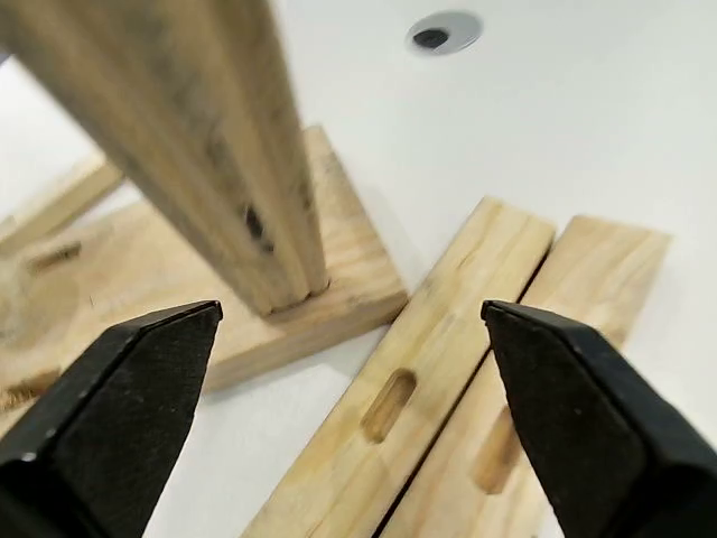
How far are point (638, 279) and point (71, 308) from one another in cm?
27.5

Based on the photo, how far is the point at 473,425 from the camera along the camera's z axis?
12.3 centimetres

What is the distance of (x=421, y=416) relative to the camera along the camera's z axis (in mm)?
132

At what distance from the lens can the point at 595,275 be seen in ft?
0.47

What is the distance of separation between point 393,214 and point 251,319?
101 millimetres

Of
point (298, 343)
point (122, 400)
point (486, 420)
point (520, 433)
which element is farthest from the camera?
point (298, 343)

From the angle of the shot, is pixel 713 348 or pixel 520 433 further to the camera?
pixel 713 348

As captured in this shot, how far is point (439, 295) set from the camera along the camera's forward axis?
152 mm

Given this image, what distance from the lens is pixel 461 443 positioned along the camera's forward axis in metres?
0.12

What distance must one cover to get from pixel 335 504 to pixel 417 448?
1.41 inches

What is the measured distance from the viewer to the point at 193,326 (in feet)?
0.28

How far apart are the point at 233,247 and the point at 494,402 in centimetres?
10.6

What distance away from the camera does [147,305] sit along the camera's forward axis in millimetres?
175

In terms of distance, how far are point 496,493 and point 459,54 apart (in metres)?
0.28

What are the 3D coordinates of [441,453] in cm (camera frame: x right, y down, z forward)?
(3.1, 5.8, 12.2)

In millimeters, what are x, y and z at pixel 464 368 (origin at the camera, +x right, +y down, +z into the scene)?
(43, 31, 135)

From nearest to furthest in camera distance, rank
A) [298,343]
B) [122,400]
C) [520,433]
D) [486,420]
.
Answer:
[122,400] < [520,433] < [486,420] < [298,343]

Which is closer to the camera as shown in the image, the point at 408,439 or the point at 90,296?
the point at 408,439

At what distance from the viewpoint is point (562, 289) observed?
14.3cm

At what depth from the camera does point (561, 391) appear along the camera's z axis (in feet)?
0.21

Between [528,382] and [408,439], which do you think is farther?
[408,439]

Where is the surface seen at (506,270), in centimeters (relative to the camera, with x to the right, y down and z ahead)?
(6.7, -0.9, 15.0)

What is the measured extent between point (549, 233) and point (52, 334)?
25.5 cm
